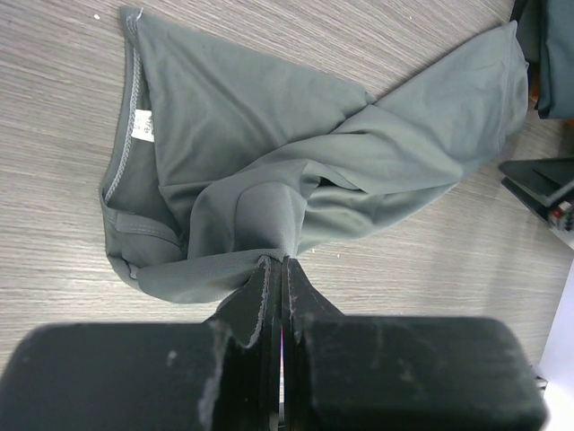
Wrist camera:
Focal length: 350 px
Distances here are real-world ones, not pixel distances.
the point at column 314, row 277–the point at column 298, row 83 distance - 7.6 inches
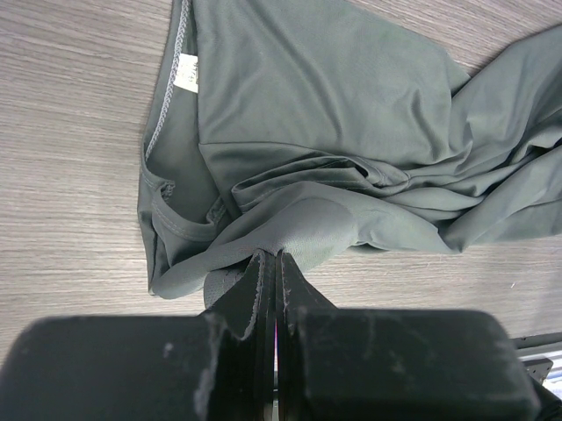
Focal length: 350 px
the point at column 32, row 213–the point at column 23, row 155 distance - 1.5 inches
